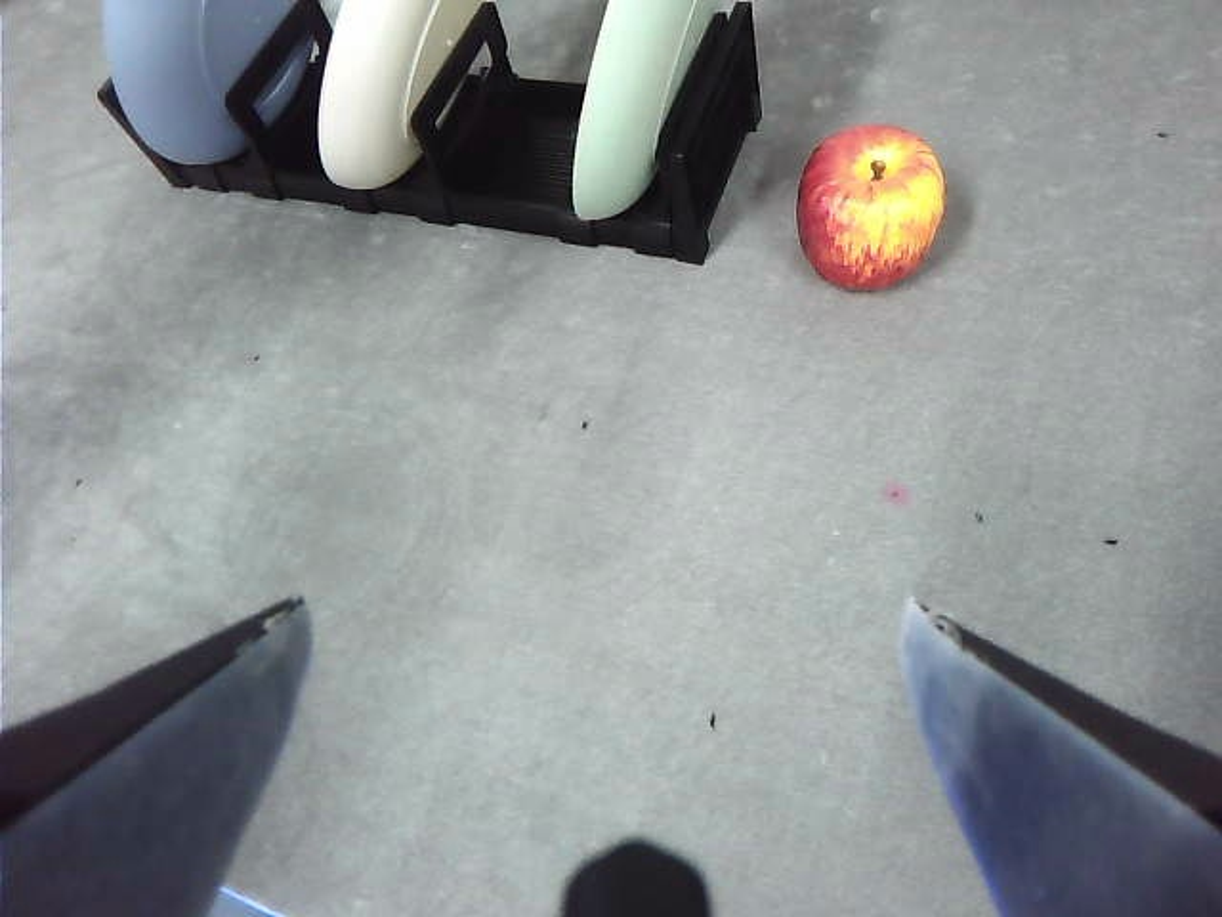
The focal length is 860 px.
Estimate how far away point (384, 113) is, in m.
0.436
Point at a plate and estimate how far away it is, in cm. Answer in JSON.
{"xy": [380, 85], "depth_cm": 42.0}
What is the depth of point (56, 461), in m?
0.509
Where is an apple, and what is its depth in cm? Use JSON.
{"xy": [873, 209], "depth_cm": 40.1}
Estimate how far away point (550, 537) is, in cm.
42.1
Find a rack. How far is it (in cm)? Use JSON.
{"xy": [516, 165], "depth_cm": 54.3}
